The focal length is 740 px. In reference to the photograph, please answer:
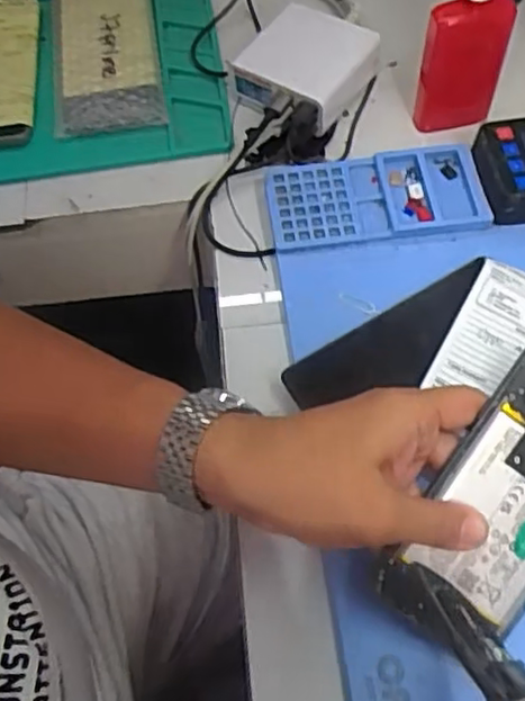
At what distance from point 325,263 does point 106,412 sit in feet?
0.635

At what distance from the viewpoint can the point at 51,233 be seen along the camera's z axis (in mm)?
562

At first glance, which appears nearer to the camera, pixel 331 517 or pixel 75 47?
pixel 331 517

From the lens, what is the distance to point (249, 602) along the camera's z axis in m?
0.419

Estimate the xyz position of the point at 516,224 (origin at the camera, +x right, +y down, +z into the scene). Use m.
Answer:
(0.175, -0.087, 0.510)

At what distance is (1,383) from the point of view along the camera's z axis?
401 mm

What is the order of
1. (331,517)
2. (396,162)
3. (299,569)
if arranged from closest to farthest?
(331,517)
(299,569)
(396,162)

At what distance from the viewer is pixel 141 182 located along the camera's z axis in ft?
1.802

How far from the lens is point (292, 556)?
1.393 ft

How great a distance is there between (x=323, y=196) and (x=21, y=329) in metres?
0.227

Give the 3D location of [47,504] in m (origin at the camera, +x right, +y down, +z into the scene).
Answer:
(-0.172, 0.123, 0.593)

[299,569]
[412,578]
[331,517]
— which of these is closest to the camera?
[331,517]

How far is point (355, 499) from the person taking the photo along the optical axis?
33.2cm

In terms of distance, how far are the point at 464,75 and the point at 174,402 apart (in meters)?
0.326

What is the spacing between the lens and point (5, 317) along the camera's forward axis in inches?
16.89

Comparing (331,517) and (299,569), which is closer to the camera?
(331,517)

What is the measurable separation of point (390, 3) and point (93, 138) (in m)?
0.313

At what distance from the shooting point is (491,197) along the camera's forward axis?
497mm

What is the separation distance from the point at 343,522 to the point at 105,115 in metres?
0.390

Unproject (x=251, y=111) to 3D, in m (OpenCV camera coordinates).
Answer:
(-0.009, -0.195, 0.595)

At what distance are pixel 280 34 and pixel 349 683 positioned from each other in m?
0.473

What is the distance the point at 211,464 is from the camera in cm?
35.8

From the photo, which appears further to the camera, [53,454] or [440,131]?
[440,131]
